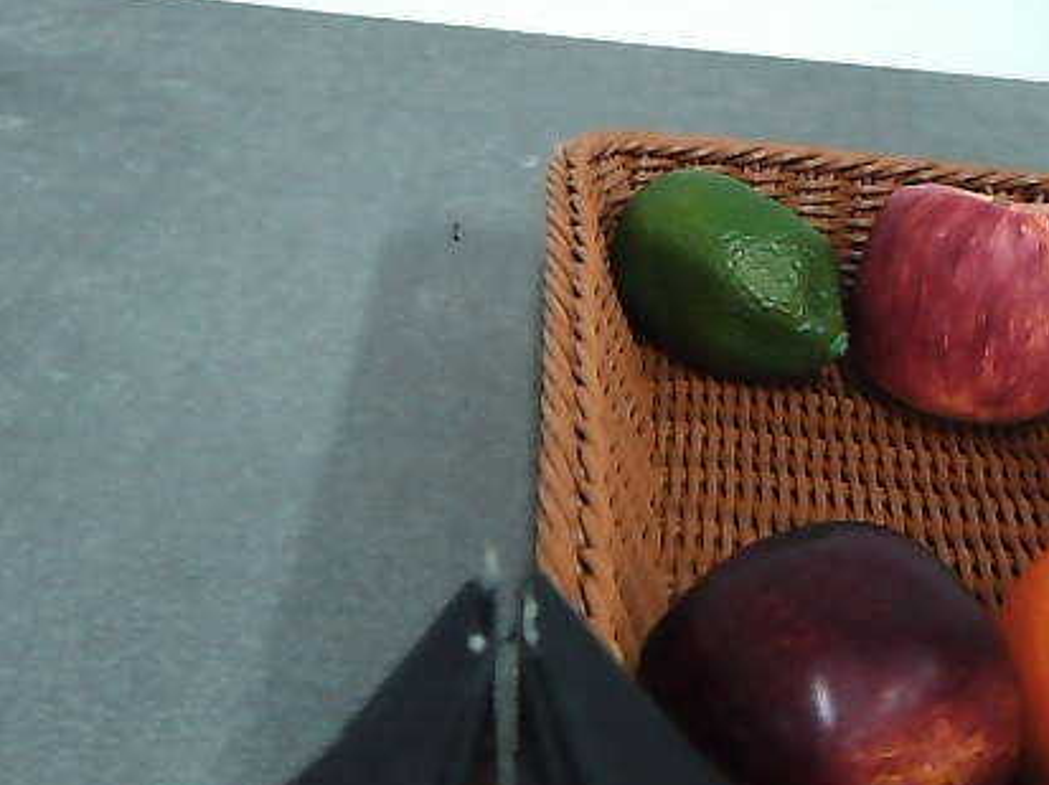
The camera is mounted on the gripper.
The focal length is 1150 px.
(1) Reading the picture as a north-up map, is the red-yellow apple further south than the dark red fruit at pixel <836, 682>?
Solution: no
(2) Suppose a tracker confused the two and placed the red-yellow apple at the green fruit at pixel <730, 273>'s location. In the image, is its error toward the left or right?
Solution: left
(3) When pixel columns are numbered from the left, which object has the smaller column index, the red-yellow apple or the green fruit at pixel <730, 273>?
Solution: the green fruit
